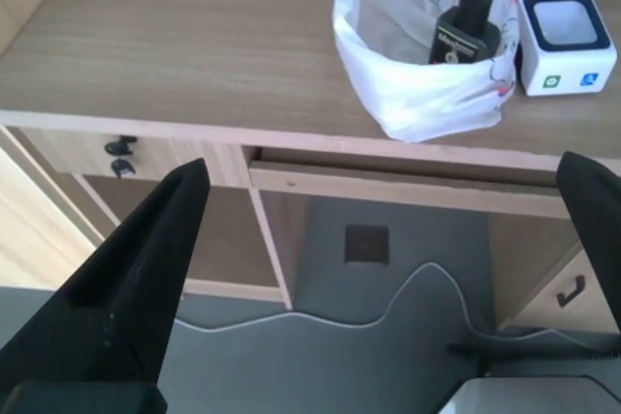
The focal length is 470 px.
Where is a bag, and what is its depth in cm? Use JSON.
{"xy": [426, 99], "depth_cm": 43.2}
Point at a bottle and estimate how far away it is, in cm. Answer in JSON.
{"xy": [467, 35], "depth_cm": 45.1}
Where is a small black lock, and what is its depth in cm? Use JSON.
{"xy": [120, 166], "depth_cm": 57.7}
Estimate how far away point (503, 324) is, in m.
1.032
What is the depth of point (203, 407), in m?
0.987
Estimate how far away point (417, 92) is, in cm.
42.5
